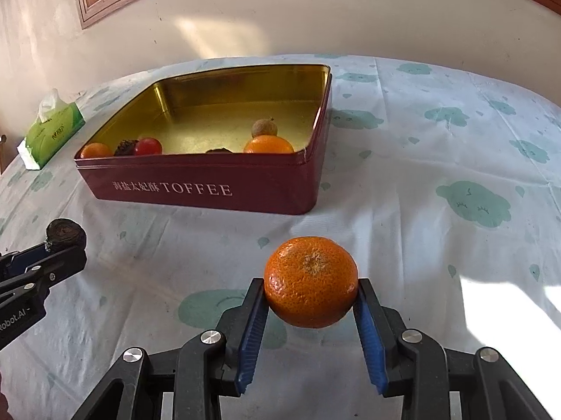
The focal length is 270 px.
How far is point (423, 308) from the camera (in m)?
0.136
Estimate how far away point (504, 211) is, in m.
0.180
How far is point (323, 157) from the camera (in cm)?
21.5
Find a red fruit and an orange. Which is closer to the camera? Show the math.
Red fruit: at (148, 146), depth ~ 21.9 cm
Orange: at (310, 276), depth ~ 10.1 cm
Compare the depths: 10.1 < 21.9
Closer to the camera: orange
